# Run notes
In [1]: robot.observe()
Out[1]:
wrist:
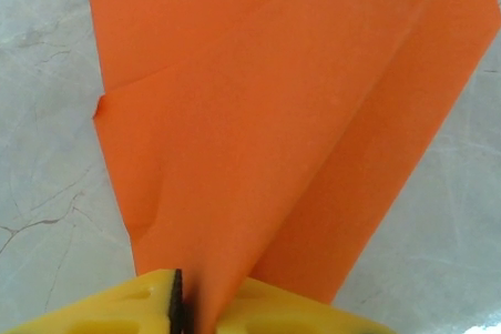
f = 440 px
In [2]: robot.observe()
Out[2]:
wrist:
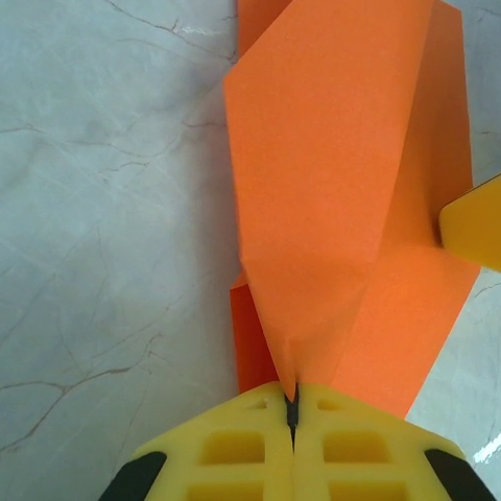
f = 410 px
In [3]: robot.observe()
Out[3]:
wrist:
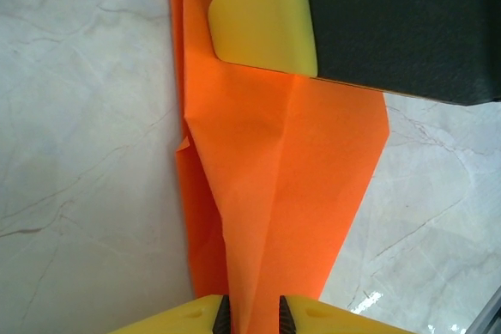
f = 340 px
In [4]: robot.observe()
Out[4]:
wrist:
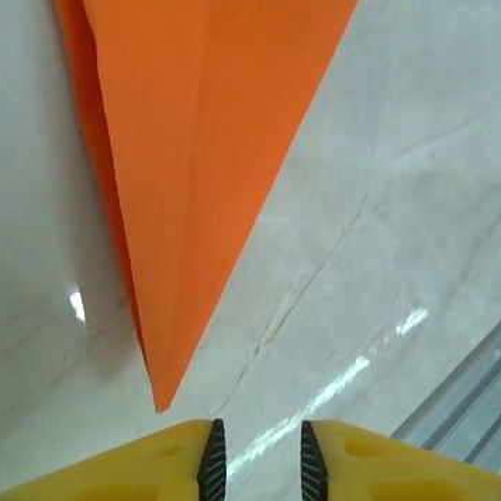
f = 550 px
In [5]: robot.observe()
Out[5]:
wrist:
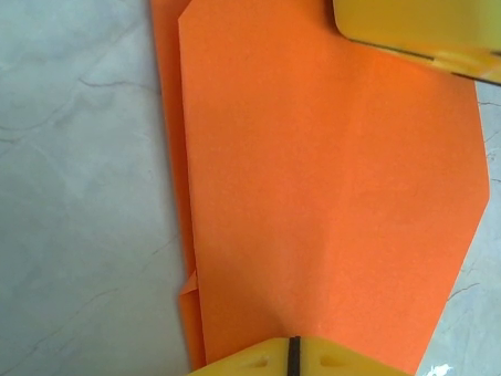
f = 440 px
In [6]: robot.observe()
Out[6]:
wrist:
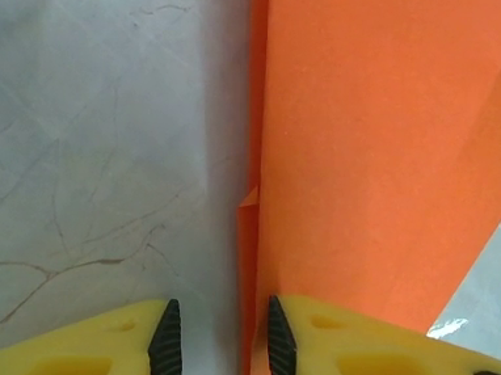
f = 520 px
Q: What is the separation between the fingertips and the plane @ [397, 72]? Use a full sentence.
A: The gap between the jaw tips and the plane @ [397, 72] is about 2.1 inches.
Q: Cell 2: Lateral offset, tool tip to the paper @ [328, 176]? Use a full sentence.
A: The TCP must translate sideways to align with the paper @ [328, 176], by 0.3 inches right.
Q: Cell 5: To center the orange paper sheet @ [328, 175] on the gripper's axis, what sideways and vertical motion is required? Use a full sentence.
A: The sideways and vertical offset from the gripper's axis to the orange paper sheet @ [328, 175] is 0.3 inches right and 1.3 inches up.
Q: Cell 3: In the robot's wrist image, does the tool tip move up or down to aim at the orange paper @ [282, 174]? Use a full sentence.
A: Per the wrist feed, pointing the jaws at the orange paper @ [282, 174] needs a move up.
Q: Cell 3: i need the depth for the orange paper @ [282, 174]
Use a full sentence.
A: Measured from the camera, the orange paper @ [282, 174] is 4.8 inches away.
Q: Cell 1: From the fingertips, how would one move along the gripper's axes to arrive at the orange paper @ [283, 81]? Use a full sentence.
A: Reaching the orange paper @ [283, 81] means the fingers travel 0.8 inches right, 1.5 inches up and 1.1 inches forward.
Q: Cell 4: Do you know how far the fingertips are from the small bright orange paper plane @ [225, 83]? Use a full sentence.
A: The small bright orange paper plane @ [225, 83] lies roughly 3.0 inches from the fingertips.
